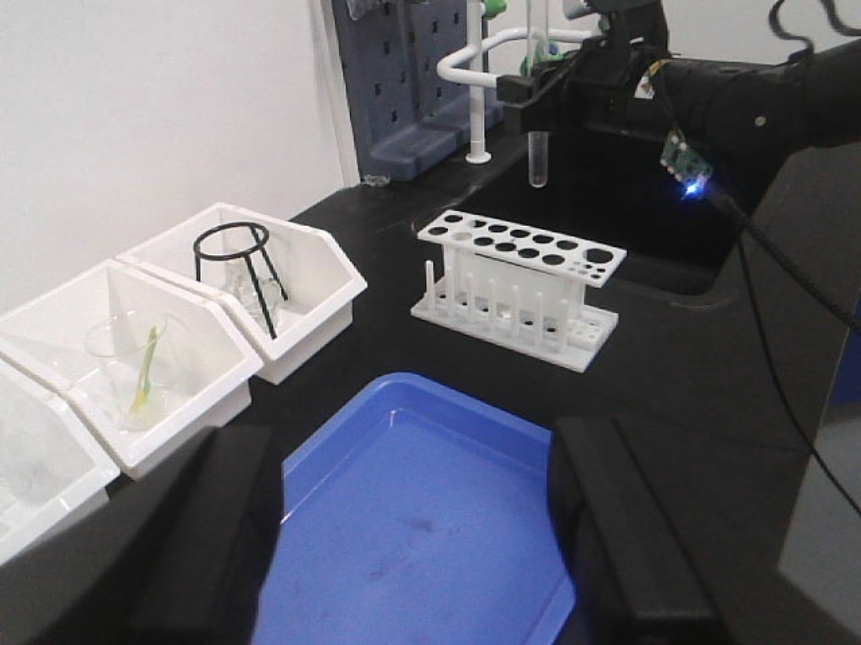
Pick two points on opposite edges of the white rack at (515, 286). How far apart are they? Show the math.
True size ~ 13.7 cm
Edge pixels: (500, 346), (530, 227)
Size in the image = sqrt((530 - 500)**2 + (346 - 227)**2) = 123 px
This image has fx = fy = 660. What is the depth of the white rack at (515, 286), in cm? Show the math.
Depth = focal length * true size / size in the image = 660 * 13.7 / 123 = 73.5 cm
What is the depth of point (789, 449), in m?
0.581
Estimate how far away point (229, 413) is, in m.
0.659
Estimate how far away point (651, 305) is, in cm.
76.3
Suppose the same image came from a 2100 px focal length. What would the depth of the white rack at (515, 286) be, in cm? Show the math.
Depth = focal length * true size / size in the image = 2100 * 13.7 / 123 = 233.9 cm
